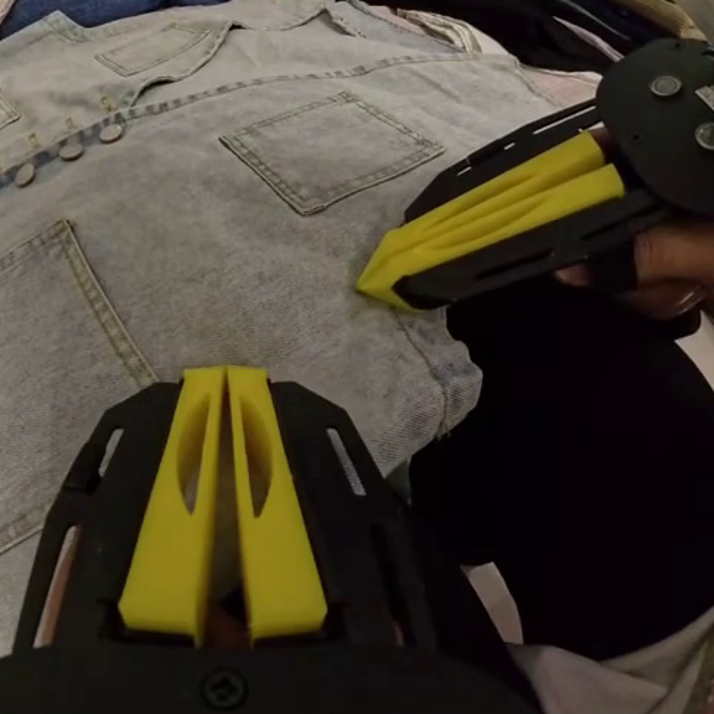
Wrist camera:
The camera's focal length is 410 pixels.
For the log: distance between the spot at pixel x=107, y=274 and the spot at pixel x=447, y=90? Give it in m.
approx 0.461 m
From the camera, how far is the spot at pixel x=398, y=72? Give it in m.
I'd say 0.479 m.
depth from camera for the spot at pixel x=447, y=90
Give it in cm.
47.2 cm or so.
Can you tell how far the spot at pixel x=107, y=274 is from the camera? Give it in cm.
Depth: 27.5 cm.
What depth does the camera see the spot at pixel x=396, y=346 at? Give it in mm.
Close to 274 mm.
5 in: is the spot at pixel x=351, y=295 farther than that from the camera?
yes
